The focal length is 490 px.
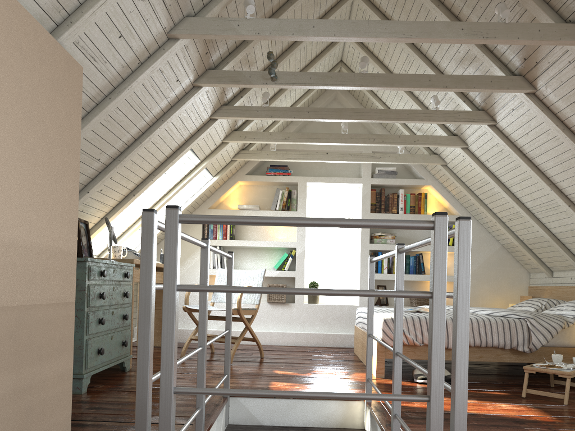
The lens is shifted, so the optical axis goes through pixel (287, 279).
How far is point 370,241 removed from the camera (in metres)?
5.55

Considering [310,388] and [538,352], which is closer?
[310,388]

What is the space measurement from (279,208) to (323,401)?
2.93 metres

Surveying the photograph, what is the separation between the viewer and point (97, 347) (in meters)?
2.94

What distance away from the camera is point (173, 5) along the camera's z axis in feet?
7.61

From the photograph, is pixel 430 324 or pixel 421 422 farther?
pixel 421 422

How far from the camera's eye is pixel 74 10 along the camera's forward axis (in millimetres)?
1908

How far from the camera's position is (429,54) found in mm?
3620

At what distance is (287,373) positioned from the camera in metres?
3.59

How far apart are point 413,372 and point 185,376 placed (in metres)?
1.61

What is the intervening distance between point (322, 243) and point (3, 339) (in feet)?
14.4

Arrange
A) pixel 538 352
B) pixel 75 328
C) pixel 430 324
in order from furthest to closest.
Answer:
pixel 538 352 → pixel 75 328 → pixel 430 324

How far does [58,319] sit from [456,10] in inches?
113

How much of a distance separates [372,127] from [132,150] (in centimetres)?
310

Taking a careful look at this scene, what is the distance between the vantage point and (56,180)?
1899mm

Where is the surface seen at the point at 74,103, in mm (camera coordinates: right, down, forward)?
(-877, -725, 2031)

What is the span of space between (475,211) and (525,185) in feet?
3.94

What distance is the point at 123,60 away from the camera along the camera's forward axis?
2381mm

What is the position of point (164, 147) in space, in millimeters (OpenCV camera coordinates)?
(-875, -940, 3504)

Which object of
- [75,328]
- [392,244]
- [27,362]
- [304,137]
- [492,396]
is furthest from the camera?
[392,244]

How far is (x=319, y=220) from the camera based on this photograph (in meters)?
1.19

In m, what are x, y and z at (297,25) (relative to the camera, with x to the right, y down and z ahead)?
(0.05, -1.26, 2.44)

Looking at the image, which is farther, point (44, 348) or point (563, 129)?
point (563, 129)
